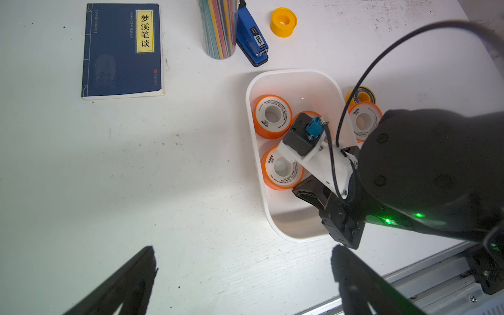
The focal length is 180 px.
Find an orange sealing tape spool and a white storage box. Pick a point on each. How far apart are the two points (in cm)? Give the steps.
Orange sealing tape spool: pixel (272, 114), depth ~ 32.0 cm
White storage box: pixel (310, 91), depth ~ 33.7 cm
Difference across the image ~ 8.8 cm
Depth difference = 33.7 - 32.0 = 1.7 cm
Total distance = sqrt(difference across the image**2 + depth difference**2) = sqrt(8.8**2 + 1.7**2) = 9.0 cm
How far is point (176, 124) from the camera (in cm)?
31.0
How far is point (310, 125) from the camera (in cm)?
18.4
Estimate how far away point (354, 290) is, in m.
0.078
